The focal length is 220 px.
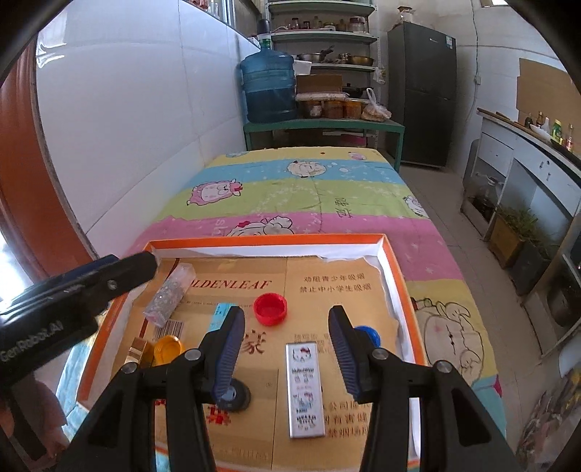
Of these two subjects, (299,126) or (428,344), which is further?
(299,126)

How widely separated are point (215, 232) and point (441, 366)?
31.6 cm

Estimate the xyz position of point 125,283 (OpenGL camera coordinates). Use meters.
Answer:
(-0.091, -0.017, -0.100)

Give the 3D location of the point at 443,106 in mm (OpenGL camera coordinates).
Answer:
(1459, 1383, -1353)

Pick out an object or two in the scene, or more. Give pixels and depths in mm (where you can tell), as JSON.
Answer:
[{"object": "striped cartoon bedsheet", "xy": [309, 189], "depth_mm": 397}, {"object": "white cartoon lighter", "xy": [304, 390], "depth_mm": 143}, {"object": "water jug", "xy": [268, 83]}, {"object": "orange-rimmed shallow box", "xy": [268, 239], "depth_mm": 251}, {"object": "orange cap", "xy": [167, 348], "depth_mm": 171}, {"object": "red cap", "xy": [269, 309], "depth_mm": 207}]

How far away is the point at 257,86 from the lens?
87.2cm

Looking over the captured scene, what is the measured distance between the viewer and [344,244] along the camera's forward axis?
0.812ft

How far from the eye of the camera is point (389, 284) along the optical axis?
21.4 centimetres

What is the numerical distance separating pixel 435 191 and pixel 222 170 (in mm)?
1646

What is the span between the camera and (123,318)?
7.79 inches

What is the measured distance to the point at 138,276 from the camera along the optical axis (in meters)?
0.110

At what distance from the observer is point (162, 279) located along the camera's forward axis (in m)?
0.252

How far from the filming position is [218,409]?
14.2cm

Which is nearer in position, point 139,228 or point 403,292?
point 403,292

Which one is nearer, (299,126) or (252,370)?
(252,370)

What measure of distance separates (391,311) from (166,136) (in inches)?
21.16

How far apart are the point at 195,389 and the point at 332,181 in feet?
1.384

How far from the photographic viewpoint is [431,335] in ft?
0.574
